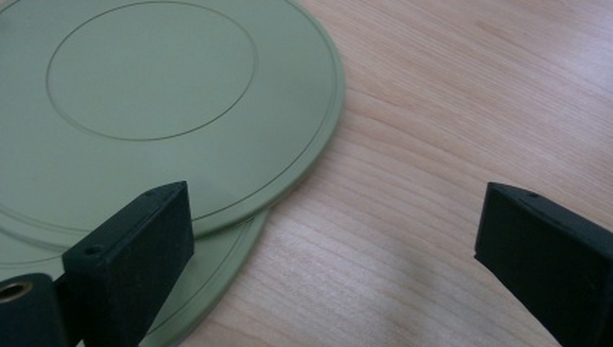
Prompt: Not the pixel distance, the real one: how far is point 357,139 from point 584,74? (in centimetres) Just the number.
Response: 14.6

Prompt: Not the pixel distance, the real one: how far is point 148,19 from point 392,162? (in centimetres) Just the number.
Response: 13.1

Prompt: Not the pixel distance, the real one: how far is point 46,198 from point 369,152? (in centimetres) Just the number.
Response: 11.7

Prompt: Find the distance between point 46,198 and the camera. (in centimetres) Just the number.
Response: 9.5

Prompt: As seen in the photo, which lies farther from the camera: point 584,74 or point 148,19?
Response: point 584,74

